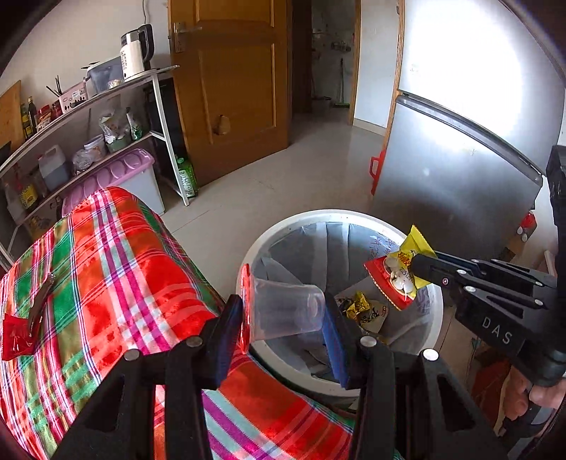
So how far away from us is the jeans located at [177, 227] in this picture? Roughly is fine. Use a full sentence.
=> No jeans in view, so I can't say.
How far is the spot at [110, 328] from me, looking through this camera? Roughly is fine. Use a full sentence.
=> From the lens, the spot at [110, 328] is about 13 cm away.
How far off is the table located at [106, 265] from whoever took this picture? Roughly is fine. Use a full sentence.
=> The camera is separated from the table located at [106, 265] by 18 cm.
